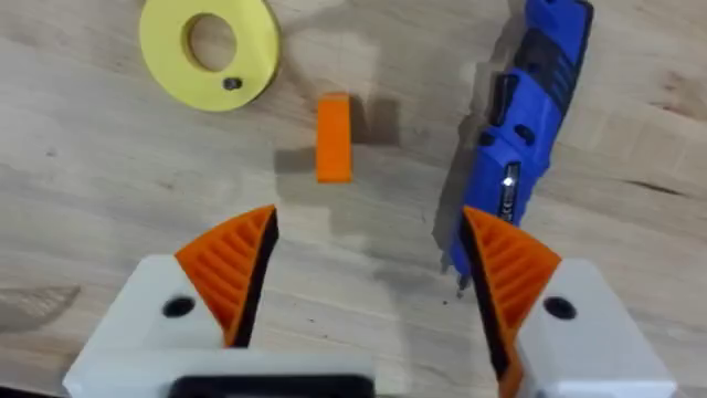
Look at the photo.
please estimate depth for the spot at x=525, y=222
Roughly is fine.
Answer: approx. 34 centimeters
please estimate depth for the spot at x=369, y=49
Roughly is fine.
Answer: approx. 29 centimeters
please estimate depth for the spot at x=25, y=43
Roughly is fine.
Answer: approx. 28 centimeters
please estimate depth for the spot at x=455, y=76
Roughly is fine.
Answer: approx. 30 centimeters
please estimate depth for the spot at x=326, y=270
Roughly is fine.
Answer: approx. 35 centimeters
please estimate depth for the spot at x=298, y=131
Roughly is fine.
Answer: approx. 30 centimeters
